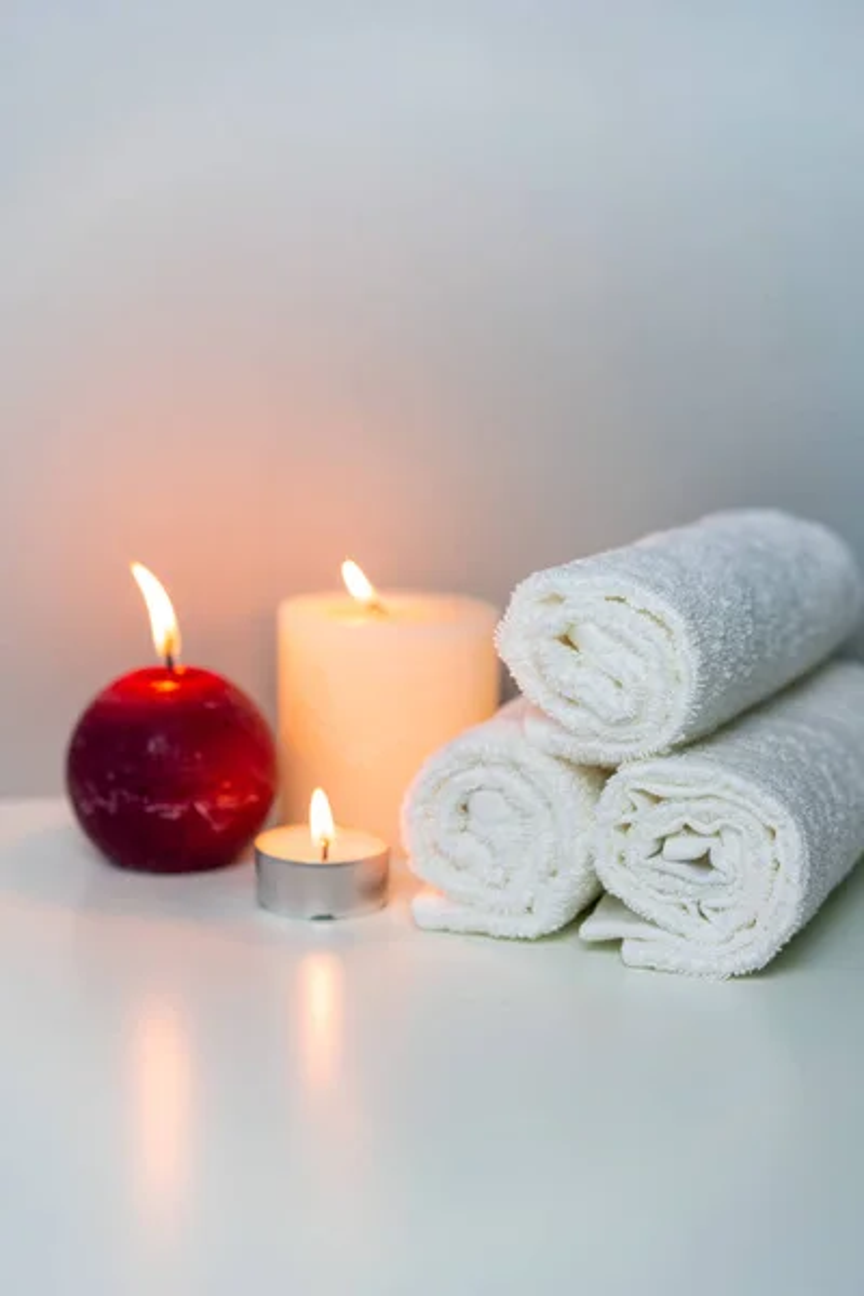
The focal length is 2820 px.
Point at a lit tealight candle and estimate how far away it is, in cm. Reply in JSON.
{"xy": [320, 867], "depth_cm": 82.4}
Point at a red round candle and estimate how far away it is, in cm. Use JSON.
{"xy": [171, 767], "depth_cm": 85.1}
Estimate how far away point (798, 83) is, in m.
0.92
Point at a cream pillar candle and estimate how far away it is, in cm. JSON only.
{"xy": [376, 692], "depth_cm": 86.9}
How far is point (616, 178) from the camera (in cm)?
92.3
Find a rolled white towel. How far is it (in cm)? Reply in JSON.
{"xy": [502, 830], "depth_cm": 80.3}
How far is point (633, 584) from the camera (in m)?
0.78
